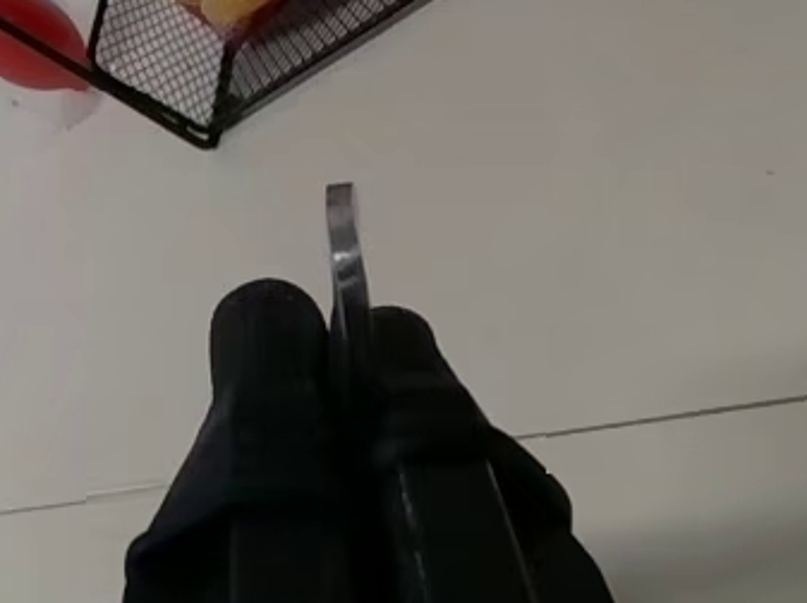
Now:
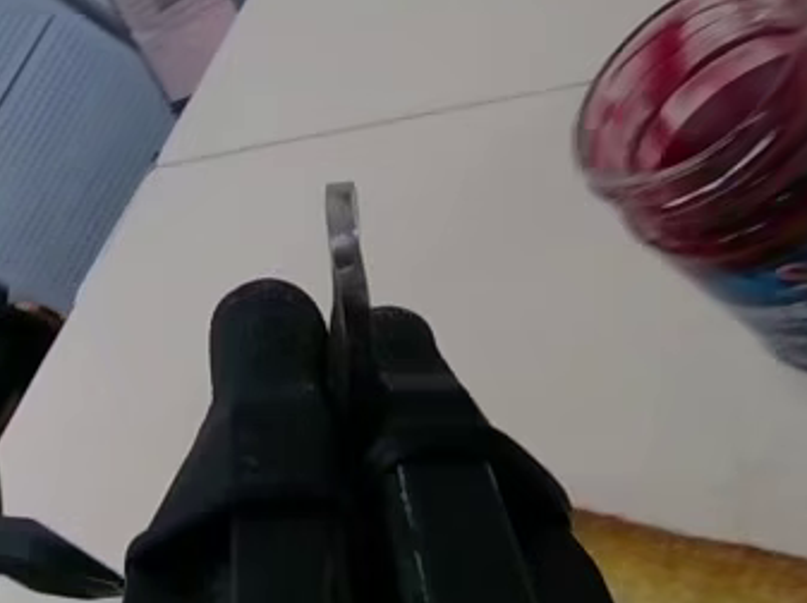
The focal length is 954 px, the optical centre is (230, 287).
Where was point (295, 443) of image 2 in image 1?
on the gripper
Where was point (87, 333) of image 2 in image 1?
out of view
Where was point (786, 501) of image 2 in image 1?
out of view
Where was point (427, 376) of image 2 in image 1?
on the gripper
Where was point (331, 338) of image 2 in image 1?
on the gripper
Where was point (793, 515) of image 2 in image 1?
out of view
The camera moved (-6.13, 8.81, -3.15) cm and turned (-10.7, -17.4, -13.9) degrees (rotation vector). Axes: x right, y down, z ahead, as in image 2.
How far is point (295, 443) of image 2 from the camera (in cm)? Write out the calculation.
Match in image 1: it moves with the camera, so can't triangulate
Depth by eye ≈ 7.0 cm
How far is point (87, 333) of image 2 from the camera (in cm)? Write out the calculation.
Match in image 1: out of view, so can't triangulate
Depth by eye ≈ 68.2 cm
